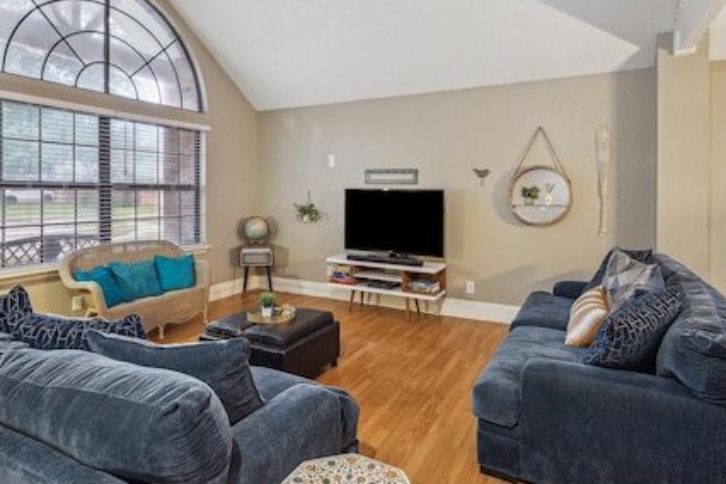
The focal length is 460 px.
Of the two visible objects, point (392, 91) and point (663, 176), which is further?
point (392, 91)

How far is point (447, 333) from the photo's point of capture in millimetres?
4431

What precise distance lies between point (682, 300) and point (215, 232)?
15.5 ft

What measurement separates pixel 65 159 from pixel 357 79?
302 cm

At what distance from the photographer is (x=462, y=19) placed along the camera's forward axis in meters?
3.94

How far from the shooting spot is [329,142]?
5.56 metres

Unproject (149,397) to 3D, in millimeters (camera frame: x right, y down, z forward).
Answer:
(-528, 380, 1133)

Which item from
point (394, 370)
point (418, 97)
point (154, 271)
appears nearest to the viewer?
point (394, 370)

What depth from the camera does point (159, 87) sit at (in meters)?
4.75

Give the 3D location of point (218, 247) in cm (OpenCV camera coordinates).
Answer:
(-179, 6, 560)

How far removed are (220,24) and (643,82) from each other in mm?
4197

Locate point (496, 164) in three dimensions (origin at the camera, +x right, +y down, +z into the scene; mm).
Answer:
(1352, -803, 4646)

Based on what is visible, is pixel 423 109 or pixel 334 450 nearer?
pixel 334 450

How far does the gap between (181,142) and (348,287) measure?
2513 millimetres

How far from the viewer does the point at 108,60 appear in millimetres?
4229

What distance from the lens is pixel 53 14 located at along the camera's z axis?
3.76 m

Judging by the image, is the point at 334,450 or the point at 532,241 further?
the point at 532,241

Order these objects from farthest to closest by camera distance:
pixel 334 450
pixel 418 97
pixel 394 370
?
pixel 418 97, pixel 394 370, pixel 334 450

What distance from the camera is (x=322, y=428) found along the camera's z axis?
163 centimetres

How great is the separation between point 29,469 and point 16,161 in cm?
343

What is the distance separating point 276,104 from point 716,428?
5.30 metres

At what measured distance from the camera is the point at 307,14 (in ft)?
14.1

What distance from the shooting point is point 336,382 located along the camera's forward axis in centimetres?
330
